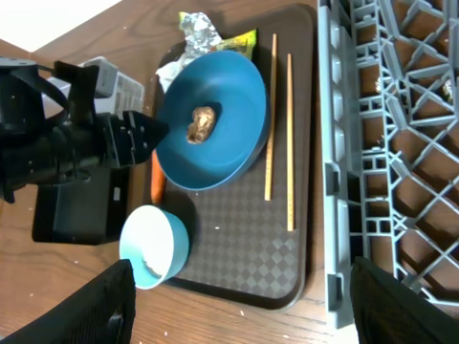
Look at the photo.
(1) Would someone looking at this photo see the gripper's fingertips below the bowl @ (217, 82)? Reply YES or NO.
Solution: YES
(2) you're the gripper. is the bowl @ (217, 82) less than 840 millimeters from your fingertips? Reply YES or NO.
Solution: YES
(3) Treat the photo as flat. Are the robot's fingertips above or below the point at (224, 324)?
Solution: above
